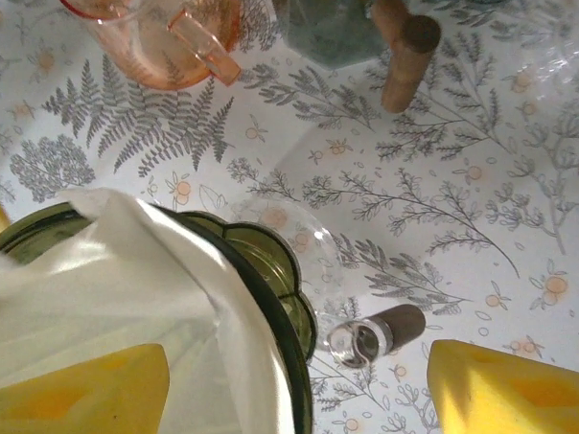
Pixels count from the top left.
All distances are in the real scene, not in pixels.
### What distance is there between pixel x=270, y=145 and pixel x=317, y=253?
0.087 metres

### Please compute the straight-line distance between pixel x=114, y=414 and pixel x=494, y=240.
0.256 metres

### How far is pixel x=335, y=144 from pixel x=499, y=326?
0.172 metres

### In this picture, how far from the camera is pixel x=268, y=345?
0.076 metres

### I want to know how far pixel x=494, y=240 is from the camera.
0.256 metres

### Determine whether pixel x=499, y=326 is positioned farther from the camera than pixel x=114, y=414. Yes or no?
yes

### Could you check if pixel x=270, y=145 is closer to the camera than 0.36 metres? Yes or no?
yes

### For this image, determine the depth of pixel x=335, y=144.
0.269 metres

